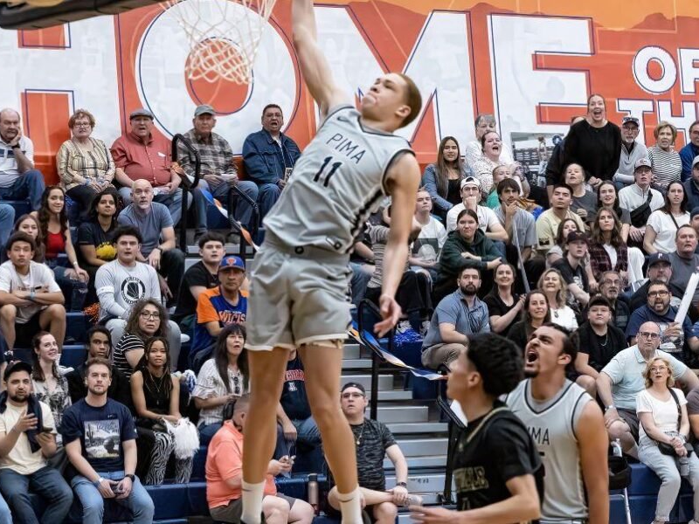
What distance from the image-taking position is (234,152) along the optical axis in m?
15.3

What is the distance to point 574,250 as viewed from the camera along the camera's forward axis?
520 inches

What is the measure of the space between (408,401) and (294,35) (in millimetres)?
6624

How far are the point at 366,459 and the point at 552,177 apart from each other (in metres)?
6.00

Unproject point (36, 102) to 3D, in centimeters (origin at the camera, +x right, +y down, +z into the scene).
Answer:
(-341, -174, 1464)

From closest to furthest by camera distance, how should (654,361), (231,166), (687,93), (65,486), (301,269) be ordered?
(301,269)
(65,486)
(654,361)
(231,166)
(687,93)

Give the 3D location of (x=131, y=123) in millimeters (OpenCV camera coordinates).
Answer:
(-2352, -1495, 14494)

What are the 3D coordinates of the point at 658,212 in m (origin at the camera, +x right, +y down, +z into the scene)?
(3.43, -0.55, 14.78)

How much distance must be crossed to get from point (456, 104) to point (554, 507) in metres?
11.5

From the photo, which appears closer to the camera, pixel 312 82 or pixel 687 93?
pixel 312 82

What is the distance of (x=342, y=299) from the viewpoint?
5.82 m

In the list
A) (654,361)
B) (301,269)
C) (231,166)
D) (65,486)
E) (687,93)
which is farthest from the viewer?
(687,93)

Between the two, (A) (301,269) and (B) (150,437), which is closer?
(A) (301,269)

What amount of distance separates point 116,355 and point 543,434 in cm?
584

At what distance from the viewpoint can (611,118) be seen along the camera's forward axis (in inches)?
688

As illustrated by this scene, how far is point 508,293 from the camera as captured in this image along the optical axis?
40.8 feet

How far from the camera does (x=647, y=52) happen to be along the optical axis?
17873 mm

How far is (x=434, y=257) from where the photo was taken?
13.4 m

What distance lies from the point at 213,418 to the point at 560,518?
5525 millimetres

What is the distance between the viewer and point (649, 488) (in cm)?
1157

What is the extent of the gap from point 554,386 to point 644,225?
9765 mm

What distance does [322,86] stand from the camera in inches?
237
